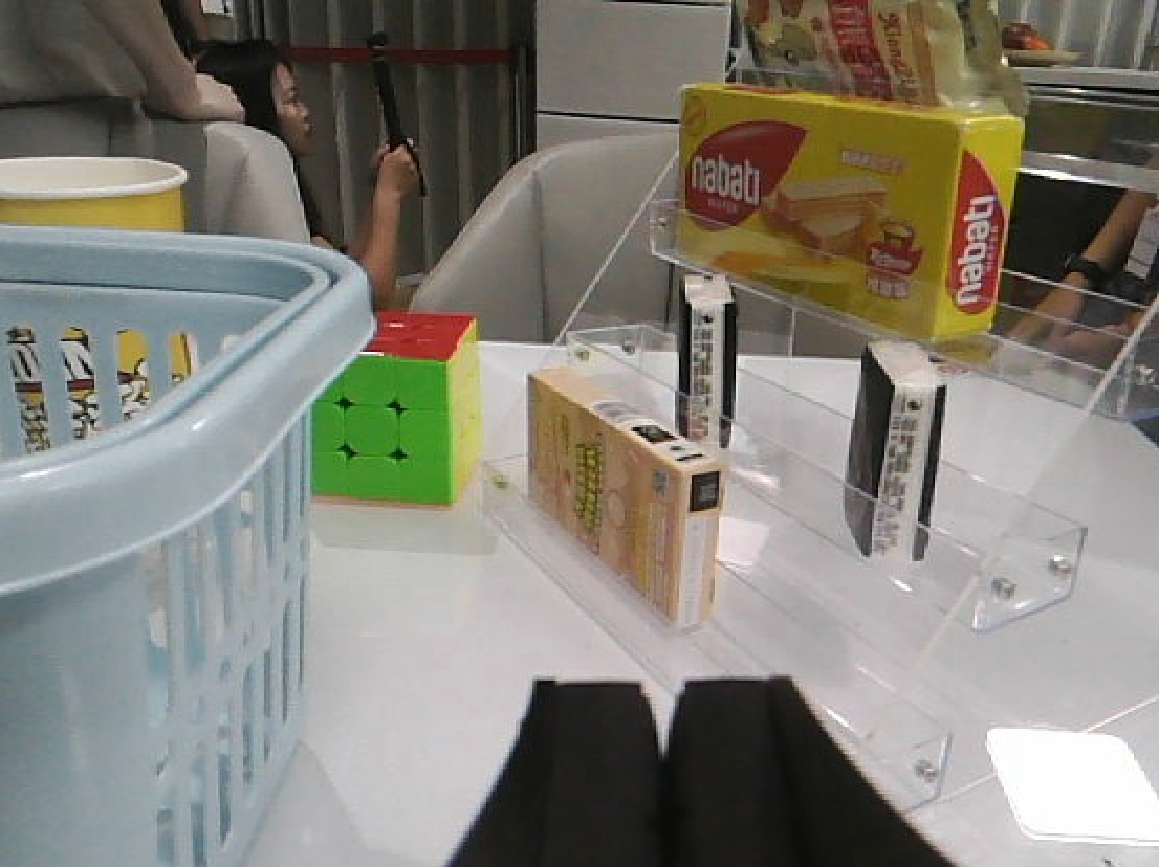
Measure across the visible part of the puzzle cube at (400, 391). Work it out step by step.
Physical size ≈ 11.6 cm
Edges: (396, 504), (403, 313)
Size in pixels = √((403 - 396)² + (504 - 313)²) = 191 px
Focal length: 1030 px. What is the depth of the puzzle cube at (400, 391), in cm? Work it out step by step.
Depth = focal length × physical size / size in pixels = 1030 × 11.6 / 191 = 62.6 cm
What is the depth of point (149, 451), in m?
0.20
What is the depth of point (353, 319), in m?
0.32
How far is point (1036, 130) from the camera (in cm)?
45.1
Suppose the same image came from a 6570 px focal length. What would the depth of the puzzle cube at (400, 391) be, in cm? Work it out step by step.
Depth = focal length × physical size / size in pixels = 6570 × 11.6 / 191 = 399.0 cm
